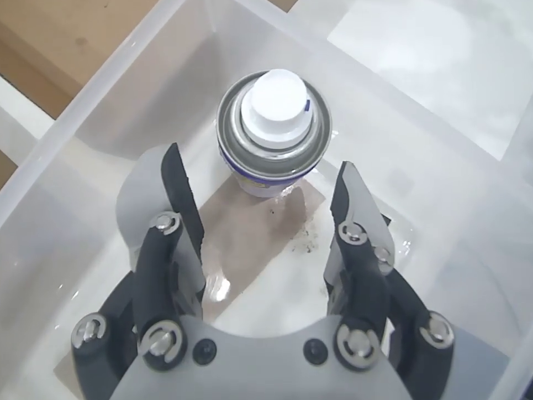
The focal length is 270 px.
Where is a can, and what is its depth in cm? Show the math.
Pixel: (266, 161)
Endpoints: (238, 81), (305, 174)
Span in pixels = √((305 − 238)² + (174 − 81)²) = 115 px
Real span ≈ 4.2 cm
Depth = focal length × real span / span in pixels = 270 × 4.2 / 115 = 9.9 cm
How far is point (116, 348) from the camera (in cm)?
6.6
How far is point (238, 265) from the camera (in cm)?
18.1
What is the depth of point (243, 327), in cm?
17.4
